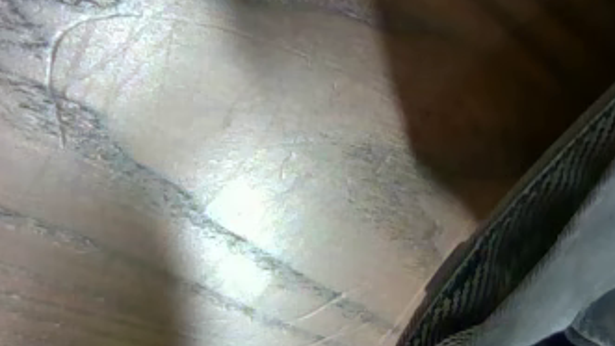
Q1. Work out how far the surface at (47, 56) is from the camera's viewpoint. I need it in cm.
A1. 12.1 centimetres.

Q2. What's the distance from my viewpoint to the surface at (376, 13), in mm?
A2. 118 millimetres.

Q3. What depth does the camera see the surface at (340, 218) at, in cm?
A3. 14.3 centimetres.

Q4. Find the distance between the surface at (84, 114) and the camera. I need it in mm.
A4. 128 millimetres.

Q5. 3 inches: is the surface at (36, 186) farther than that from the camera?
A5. Yes.

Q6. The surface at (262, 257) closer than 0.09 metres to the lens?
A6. No.

